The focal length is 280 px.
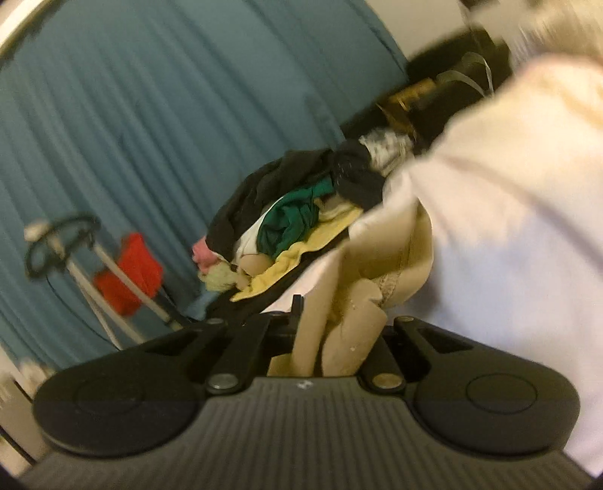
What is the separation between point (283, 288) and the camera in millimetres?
729

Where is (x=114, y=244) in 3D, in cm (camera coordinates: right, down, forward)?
(-86.5, 4.1, 104.7)

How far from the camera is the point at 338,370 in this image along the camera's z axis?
0.06 m

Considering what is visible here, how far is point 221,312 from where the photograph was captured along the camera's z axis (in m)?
0.86

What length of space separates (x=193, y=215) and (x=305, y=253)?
65.7 cm

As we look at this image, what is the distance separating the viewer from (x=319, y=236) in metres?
0.82

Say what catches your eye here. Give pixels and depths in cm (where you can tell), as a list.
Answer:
- tan fabric (346, 332)
- white bedding (508, 226): 14.4 cm

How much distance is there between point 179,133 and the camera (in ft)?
3.63

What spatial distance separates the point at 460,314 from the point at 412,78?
1.49 m

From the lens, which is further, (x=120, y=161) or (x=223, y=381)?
(x=120, y=161)

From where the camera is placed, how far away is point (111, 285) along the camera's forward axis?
832 millimetres

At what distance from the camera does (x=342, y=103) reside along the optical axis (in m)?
1.27

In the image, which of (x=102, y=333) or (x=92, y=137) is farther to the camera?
(x=102, y=333)

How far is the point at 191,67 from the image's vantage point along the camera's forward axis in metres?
1.03

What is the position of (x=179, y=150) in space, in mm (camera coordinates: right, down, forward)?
(-574, -382, 1127)

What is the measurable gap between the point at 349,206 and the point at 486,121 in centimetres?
60.1

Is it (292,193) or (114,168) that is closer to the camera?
(292,193)

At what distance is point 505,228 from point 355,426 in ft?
0.52
